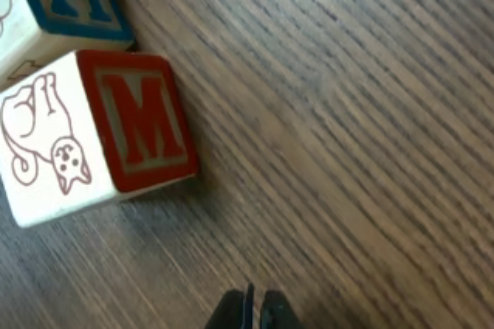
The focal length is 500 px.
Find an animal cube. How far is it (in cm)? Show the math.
Position in the image: (93, 145)
Edges: (66, 57), (109, 200)
Size in pixels = √((109 - 66)² + (200 - 57)²) = 149 px
Actual size ≈ 2.9 cm
Depth = focal length · actual size / size in pixels = 500 · 2.9 / 149 = 9.7 cm
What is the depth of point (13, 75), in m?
0.11
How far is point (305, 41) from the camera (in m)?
0.11
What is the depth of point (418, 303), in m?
0.10
